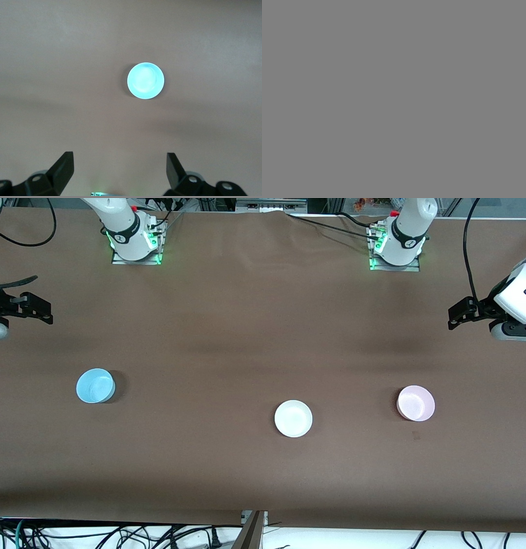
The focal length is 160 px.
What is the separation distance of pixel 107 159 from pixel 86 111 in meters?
0.213

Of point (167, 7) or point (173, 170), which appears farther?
point (167, 7)

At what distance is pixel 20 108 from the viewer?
574 mm

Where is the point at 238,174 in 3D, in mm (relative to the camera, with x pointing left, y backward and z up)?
(-442, -649, -314)

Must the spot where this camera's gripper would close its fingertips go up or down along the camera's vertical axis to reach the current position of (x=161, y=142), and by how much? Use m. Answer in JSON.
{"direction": "down", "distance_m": 0.110}

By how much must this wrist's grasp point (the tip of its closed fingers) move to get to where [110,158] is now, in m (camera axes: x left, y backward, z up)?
(0.074, -0.465, -0.180)

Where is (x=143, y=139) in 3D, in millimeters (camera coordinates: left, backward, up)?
(-44, -609, -156)

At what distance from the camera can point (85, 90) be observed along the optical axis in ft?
1.838

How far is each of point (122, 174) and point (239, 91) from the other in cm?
55.0

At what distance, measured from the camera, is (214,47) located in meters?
0.529

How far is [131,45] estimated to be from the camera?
0.526 meters

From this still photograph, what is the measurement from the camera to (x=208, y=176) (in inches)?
25.66

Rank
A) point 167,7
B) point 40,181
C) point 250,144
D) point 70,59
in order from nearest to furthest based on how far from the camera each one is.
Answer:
1. point 40,181
2. point 167,7
3. point 70,59
4. point 250,144

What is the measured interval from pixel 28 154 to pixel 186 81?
0.669 metres

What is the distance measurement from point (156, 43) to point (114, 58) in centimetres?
15.1

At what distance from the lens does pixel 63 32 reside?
20.19 inches

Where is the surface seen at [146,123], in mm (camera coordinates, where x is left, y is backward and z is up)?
(-55, -594, -93)

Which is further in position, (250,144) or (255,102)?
(250,144)

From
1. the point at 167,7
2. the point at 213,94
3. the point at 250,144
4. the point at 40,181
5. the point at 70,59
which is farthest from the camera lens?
the point at 250,144

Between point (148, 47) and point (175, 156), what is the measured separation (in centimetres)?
44.9

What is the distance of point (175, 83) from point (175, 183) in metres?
0.470

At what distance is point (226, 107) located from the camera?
22.90 inches

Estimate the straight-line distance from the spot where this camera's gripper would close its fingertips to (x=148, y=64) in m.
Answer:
0.400

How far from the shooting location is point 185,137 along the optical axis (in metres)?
0.609

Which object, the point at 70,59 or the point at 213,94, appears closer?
the point at 70,59

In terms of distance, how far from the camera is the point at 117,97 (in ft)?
1.863

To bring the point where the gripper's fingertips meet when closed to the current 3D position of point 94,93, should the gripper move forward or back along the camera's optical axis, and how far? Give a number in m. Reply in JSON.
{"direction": "forward", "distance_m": 0.400}
